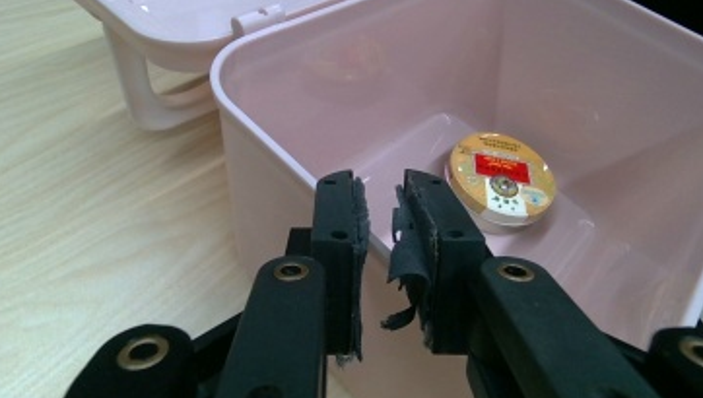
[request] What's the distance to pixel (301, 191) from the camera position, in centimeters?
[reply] 11.0 centimeters
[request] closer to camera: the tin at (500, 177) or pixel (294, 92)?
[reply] Pixel (294, 92)
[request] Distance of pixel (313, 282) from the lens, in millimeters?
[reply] 69 millimeters
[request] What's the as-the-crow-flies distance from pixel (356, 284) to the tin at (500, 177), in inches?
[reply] 8.4 inches
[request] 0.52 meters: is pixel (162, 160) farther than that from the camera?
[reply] No
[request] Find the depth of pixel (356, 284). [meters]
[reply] 0.081 meters
